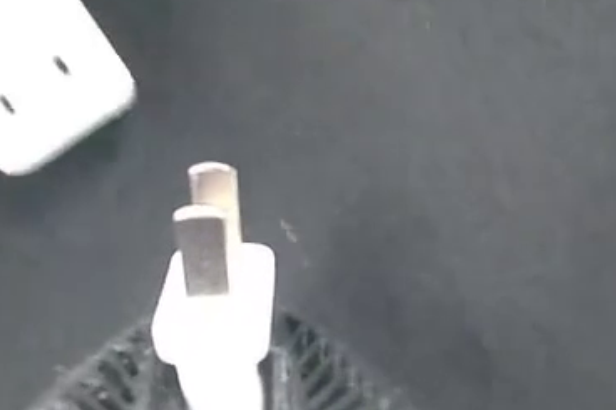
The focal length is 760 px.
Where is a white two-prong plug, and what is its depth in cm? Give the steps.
Location: (216, 302)
Edges: (152, 332), (270, 335)
Apparent size = √((270 − 152)² + (335 − 332)²) = 118 px
Real size ≈ 1.8 cm
Depth = focal length × real size / apparent size = 760 × 1.8 / 118 = 11.6 cm
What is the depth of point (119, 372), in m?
0.108
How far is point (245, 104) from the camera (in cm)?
15.9
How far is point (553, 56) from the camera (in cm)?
16.5
